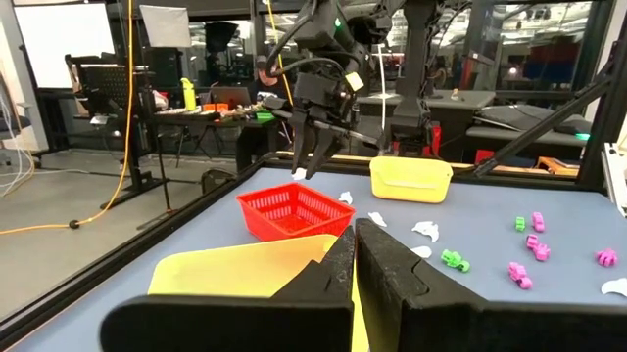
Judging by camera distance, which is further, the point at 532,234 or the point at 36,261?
the point at 36,261

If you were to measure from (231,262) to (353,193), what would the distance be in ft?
1.205

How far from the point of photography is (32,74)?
3.623 metres

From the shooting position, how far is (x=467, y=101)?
1.068 m

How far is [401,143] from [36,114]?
4.749 metres

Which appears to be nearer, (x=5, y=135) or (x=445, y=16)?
(x=445, y=16)

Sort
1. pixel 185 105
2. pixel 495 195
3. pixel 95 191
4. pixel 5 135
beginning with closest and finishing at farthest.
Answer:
pixel 495 195 < pixel 185 105 < pixel 95 191 < pixel 5 135

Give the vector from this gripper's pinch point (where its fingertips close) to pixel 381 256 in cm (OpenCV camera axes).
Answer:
(0.5, -0.1, -3.4)

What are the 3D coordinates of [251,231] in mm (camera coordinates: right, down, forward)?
(-98, 79, 480)

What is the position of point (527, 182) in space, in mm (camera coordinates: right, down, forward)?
(455, 6, 679)

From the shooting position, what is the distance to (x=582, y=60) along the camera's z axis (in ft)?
10.688

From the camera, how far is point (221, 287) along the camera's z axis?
0.327 m

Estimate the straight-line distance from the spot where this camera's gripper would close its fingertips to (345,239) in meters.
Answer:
0.023

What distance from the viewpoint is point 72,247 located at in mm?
2006

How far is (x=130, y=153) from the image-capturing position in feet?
8.855

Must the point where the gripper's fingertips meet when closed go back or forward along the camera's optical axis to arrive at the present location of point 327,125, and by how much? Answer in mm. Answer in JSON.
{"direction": "forward", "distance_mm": 336}

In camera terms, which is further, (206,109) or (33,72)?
(33,72)

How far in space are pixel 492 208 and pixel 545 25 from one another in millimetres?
3756

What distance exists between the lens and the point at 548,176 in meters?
0.704

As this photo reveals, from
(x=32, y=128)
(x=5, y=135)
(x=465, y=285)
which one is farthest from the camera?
(x=32, y=128)

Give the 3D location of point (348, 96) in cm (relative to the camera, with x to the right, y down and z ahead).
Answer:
(4.3, -11.2, 42.8)

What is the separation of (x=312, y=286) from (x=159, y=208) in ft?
9.319

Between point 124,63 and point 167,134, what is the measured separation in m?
1.745

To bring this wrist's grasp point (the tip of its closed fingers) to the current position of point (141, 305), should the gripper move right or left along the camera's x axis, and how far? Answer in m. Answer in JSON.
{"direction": "left", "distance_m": 0.030}

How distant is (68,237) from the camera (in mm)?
2128

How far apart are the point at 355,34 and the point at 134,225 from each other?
2.369 meters

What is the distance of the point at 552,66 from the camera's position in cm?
334.7
